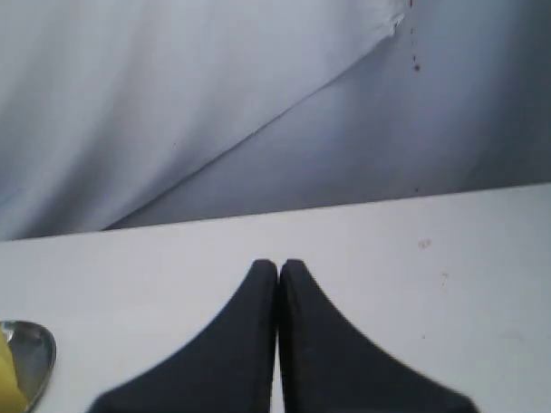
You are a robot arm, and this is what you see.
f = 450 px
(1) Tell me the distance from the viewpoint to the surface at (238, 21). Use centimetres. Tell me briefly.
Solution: The surface at (238, 21) is at a depth of 67.8 centimetres.
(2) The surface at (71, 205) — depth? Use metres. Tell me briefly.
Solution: From the lens, the surface at (71, 205) is about 0.844 metres away.
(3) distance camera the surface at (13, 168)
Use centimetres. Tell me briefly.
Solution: From the viewpoint of this photo, the surface at (13, 168) is 81.3 centimetres away.
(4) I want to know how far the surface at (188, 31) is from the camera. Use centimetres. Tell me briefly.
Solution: The distance between the lens and the surface at (188, 31) is 68.8 centimetres.
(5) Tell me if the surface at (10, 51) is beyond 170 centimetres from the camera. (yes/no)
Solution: no
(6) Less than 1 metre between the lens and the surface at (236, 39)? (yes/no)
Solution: yes
